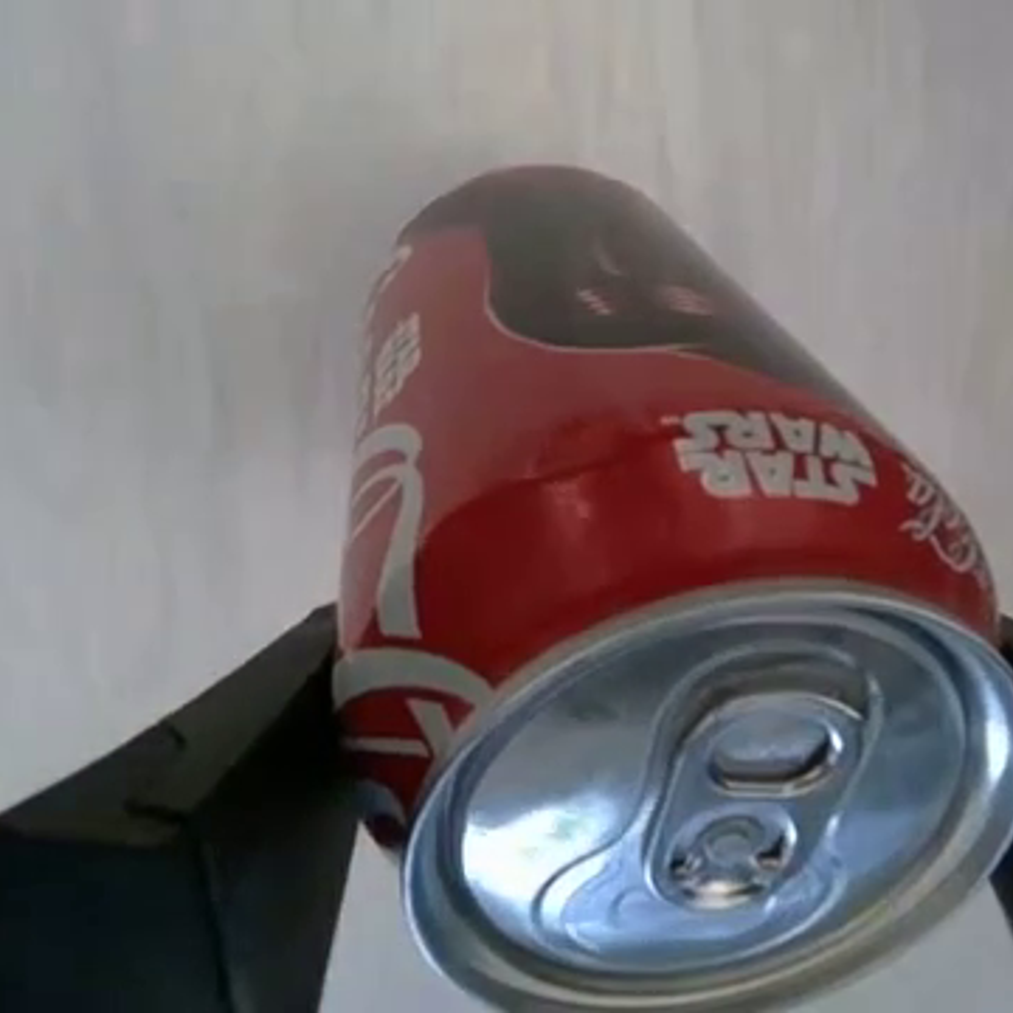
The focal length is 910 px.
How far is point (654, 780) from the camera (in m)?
0.077
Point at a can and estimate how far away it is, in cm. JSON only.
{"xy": [679, 702], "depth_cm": 7.4}
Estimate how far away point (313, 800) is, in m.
0.081
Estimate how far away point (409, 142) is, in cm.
17.5
